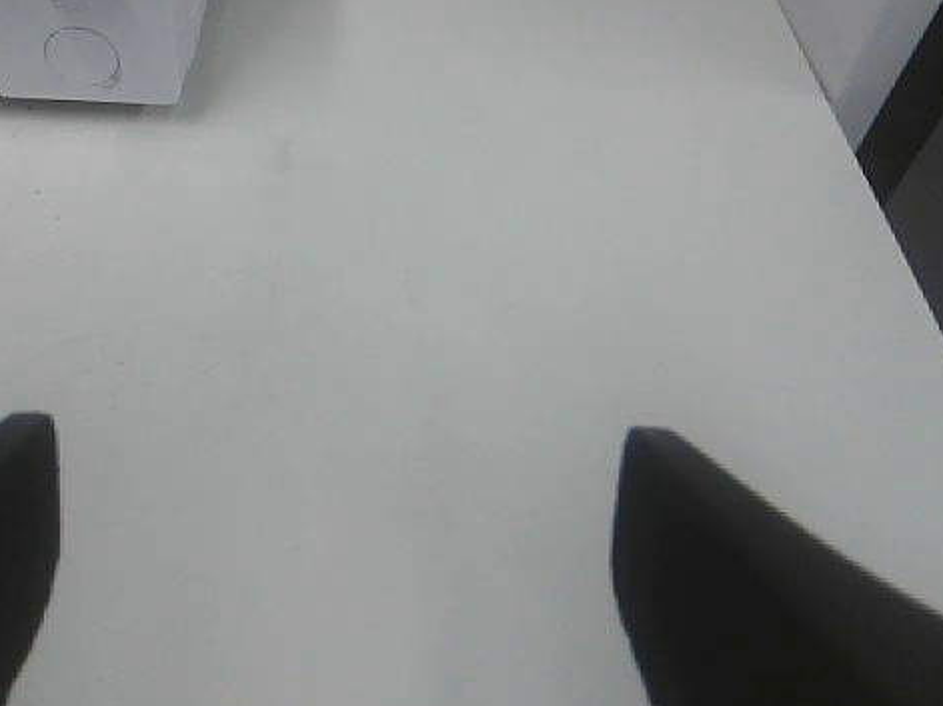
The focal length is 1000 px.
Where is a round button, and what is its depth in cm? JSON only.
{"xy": [83, 57], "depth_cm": 48.3}
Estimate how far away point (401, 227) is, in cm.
47.1
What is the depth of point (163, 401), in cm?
40.4
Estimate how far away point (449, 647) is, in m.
0.341
